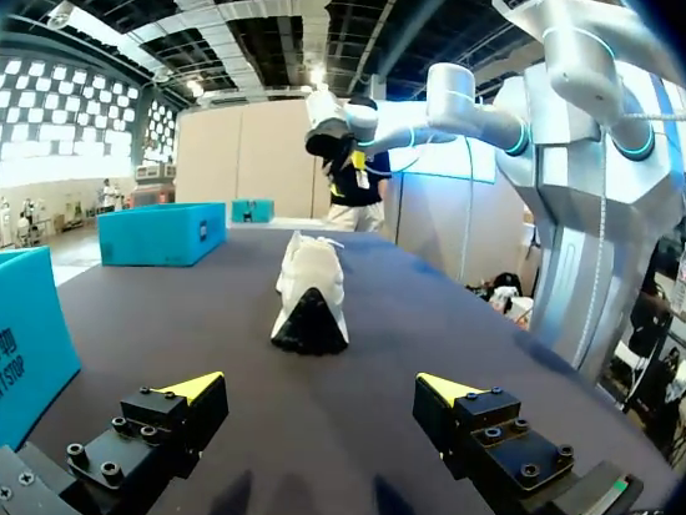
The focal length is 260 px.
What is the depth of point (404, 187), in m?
2.333
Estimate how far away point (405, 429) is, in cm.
18.7
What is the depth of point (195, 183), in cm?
251.3
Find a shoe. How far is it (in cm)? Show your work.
Location: (308, 324)
Edge pixels: (308, 353), (321, 238)
Apparent size = √((321 − 308)² + (353 − 238)²) = 116 px
Actual size ≈ 12.9 cm
Depth = focal length × actual size / apparent size = 260 × 12.9 / 116 = 28.9 cm
